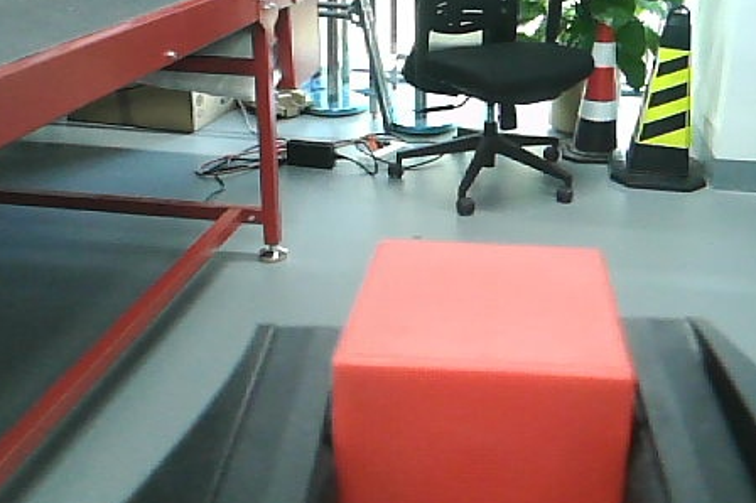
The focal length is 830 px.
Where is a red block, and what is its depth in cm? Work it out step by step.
Location: (483, 384)
Edges: (333, 411), (631, 411)
Size in pixels = 631 - 333 = 298 px
Real size ≈ 3.1 cm
Distance = focal length × real size / size in pixels = 830 × 3.1 / 298 = 8.6 cm
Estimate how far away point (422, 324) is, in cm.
9.0
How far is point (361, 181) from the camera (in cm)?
282.3
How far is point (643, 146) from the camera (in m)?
2.857
